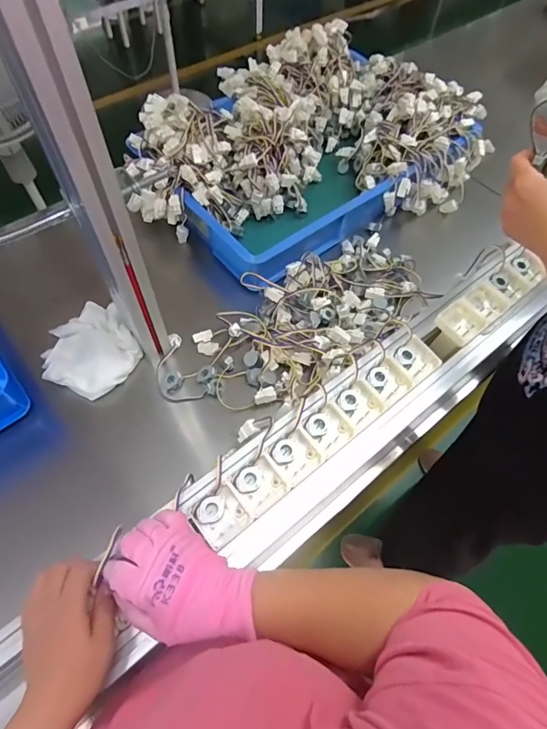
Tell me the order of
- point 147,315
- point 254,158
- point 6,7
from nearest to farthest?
point 6,7
point 147,315
point 254,158

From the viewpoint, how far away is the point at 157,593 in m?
0.34

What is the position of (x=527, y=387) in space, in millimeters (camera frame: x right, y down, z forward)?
(336, 30, 558)

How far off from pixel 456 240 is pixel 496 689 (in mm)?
858

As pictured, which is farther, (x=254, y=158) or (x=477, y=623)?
(x=254, y=158)

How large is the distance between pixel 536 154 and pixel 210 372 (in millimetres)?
507

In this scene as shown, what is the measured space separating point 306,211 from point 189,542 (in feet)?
2.21

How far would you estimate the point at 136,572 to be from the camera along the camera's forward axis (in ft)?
1.15

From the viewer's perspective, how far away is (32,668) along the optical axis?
34.3cm

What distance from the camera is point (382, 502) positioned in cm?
133.3

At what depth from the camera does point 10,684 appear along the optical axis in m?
0.38

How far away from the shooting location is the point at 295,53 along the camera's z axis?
2.927 ft

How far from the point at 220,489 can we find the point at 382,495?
100.4 centimetres

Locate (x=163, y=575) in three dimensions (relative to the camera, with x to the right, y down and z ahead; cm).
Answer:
(-9.0, 17.3, 34.7)

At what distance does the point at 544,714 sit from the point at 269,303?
1.998ft

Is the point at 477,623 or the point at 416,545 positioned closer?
the point at 477,623

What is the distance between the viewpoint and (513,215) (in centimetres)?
46.3

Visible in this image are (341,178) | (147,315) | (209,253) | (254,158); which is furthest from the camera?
(341,178)

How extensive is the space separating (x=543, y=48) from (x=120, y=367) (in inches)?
70.12

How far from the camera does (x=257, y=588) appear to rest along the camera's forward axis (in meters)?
0.37

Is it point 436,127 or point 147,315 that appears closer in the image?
point 147,315

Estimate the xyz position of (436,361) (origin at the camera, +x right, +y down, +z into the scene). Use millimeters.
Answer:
(209, -4, 542)

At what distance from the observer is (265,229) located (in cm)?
85.4
